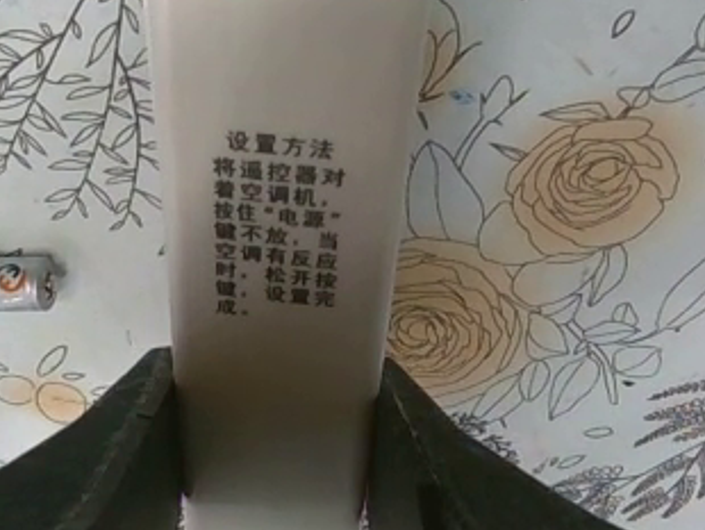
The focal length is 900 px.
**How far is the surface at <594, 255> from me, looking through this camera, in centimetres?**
15.7 centimeters.

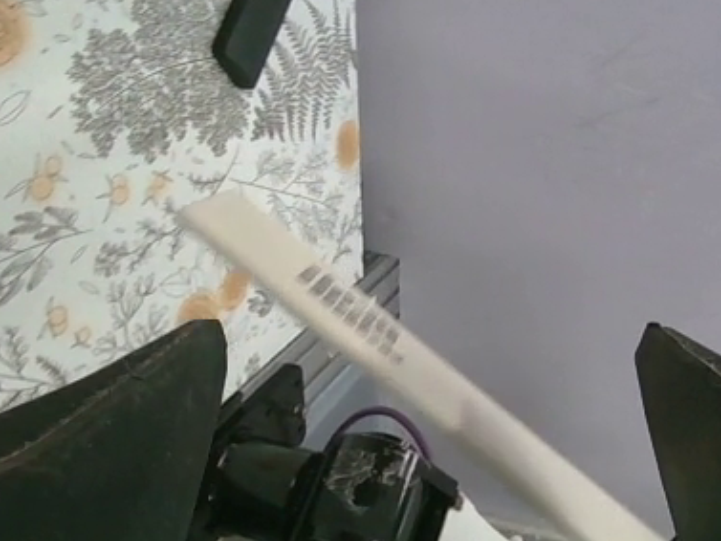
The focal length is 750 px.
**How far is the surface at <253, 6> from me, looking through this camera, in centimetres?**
44.2 centimeters.

